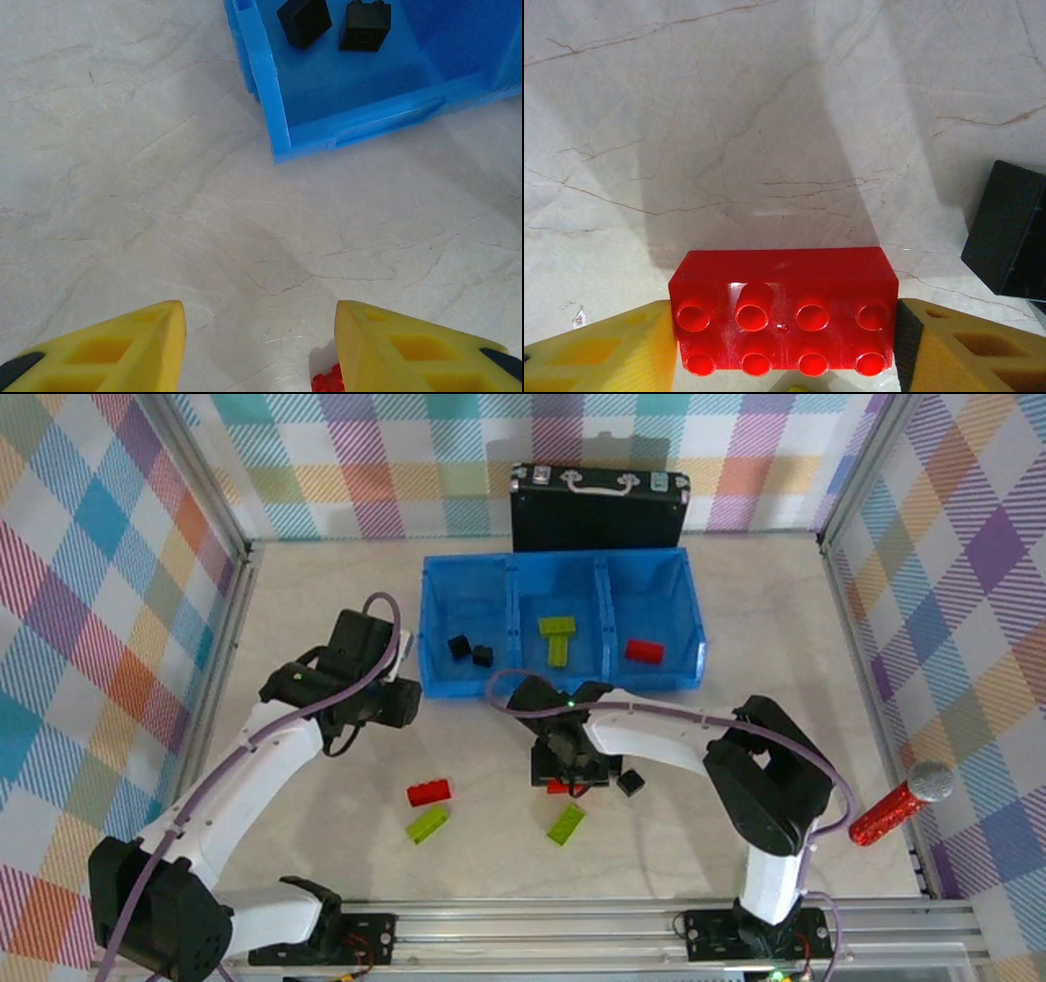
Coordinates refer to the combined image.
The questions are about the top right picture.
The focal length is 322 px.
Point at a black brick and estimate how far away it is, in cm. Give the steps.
Location: (1009, 237)
Edges: (1003, 161), (1003, 295)
Apparent span = 295 - 161 = 134 px
Physical span ≈ 3.5 cm
Distance from the camera = focal length * physical span / apparent span = 322 * 3.5 / 134 = 8.4 cm
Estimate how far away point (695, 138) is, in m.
0.094
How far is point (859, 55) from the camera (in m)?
0.086
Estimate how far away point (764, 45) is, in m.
0.086
